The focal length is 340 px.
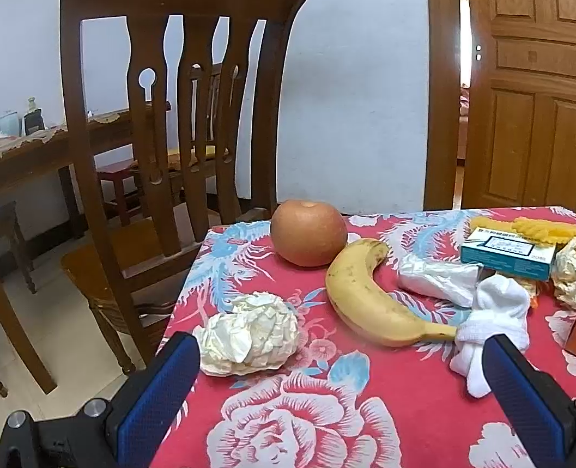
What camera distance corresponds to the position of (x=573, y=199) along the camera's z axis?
1123 millimetres

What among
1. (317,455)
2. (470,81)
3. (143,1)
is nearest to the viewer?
(317,455)

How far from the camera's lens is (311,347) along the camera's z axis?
23.4 centimetres

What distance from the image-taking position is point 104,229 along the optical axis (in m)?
0.415

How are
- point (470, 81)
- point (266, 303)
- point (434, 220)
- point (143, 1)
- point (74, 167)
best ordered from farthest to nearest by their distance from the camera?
1. point (470, 81)
2. point (434, 220)
3. point (74, 167)
4. point (143, 1)
5. point (266, 303)

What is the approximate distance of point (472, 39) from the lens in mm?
1268

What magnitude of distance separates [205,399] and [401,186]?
1335mm

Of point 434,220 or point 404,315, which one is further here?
point 434,220

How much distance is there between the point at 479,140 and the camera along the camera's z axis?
144.8 centimetres

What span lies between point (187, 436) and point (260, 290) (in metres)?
0.160

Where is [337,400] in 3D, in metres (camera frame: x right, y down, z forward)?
(0.027, 0.102, 0.187)

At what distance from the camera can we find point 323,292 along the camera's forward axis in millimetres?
295

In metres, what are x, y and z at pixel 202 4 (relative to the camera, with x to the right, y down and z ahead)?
(-0.125, -0.298, 0.356)

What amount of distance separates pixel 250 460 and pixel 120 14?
432 millimetres

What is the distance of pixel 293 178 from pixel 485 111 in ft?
3.394

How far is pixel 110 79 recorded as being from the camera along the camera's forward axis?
198.5 cm

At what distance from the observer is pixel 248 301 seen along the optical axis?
8.40 inches

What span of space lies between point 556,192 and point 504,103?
49.8cm

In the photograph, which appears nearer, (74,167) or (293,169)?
(74,167)

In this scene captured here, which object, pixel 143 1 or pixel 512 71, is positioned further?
pixel 512 71

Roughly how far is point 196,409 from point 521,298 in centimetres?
21.7

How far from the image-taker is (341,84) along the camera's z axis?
1.343m

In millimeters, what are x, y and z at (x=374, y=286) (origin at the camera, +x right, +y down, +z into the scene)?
(63, 39, 239)
